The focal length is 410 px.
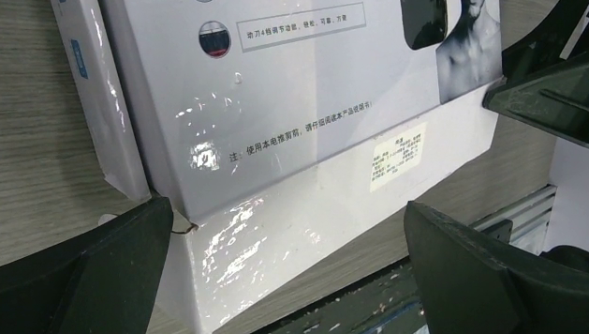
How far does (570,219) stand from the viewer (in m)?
0.749

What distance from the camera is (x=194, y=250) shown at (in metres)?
0.152

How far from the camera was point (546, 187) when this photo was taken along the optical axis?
723 millimetres

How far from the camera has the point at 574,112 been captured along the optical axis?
0.928 ft

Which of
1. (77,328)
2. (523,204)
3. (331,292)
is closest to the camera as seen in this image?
(77,328)

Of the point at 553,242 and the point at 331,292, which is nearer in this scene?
the point at 331,292

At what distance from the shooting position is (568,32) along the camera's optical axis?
0.309 meters

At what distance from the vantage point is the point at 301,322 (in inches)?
14.01

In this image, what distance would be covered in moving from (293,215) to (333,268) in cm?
19.7

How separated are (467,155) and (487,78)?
56 mm

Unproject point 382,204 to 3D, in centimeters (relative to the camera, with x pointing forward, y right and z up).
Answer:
(23.7, 5.1, -2.2)

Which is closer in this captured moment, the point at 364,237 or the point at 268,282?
the point at 268,282

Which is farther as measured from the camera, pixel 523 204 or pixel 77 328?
pixel 523 204

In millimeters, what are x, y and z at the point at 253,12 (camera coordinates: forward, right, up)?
(155, -16, 60)

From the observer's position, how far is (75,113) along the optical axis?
0.642 ft

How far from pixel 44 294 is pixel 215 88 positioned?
3.66 inches

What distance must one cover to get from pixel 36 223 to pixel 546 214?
0.815m

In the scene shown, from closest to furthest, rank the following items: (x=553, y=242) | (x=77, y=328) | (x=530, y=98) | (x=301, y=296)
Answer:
1. (x=77, y=328)
2. (x=530, y=98)
3. (x=301, y=296)
4. (x=553, y=242)

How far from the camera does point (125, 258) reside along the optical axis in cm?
10.8

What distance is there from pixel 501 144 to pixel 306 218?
448mm

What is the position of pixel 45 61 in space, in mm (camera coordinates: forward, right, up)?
(182, -113, 48)

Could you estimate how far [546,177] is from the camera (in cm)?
70.8

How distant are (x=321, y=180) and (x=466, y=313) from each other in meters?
0.104
